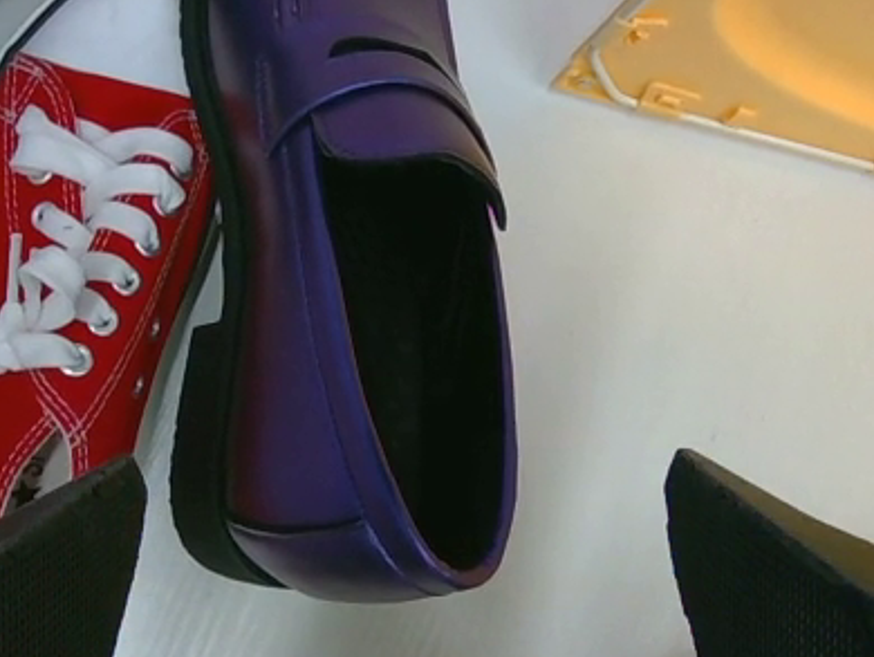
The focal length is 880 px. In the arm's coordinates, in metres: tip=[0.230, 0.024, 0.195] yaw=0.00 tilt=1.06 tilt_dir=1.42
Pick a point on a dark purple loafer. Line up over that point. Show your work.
Dark purple loafer: at (341, 469)
Spot straight below the gripper: (316, 484)
Offset right in the image: about 0.006 m
Offset up in the image: about 0.004 m
Image right, in the arm's axes = (cos(yaw), sin(yaw)) = (cos(0.00), sin(0.00)) = (1.000, 0.000)
Image up, in the arm's axes = (-sin(yaw), cos(yaw)) = (0.000, 1.000)
Move = offset right * image right + offset up * image up = 0.006 * (1.000, 0.000) + 0.004 * (0.000, 1.000) = (0.006, 0.004) m
New position = tip + move = (0.230, 0.024) + (0.006, 0.004) = (0.236, 0.028) m
Length of the move = sqrt(0.006^2 + 0.004^2) = 0.007 m
Lined up already (within 0.02 m)? 0.007 < 0.02, so yes
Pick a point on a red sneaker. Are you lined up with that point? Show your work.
Red sneaker: at (63, 274)
Spot straight below the gripper: (316, 484)
Offset right in the image: about -0.068 m
Offset up in the image: about 0.057 m
Image right, in the arm's axes = (cos(yaw), sin(yaw)) = (cos(0.00), sin(0.00)) = (1.000, 0.000)
Image up, in the arm's axes = (-sin(yaw), cos(yaw)) = (0.000, 1.000)
Move = offset right * image right + offset up * image up = -0.068 * (1.000, 0.000) + 0.057 * (0.000, 1.000) = (-0.068, 0.057) m
New position = tip + move = (0.230, 0.024) + (-0.068, 0.057) = (0.162, 0.081) m
Length of the move = sqrt((-0.068)^2 + 0.057^2) = 0.089 m
Lined up (within 0.02 m)? 0.089 >= 0.02, so no
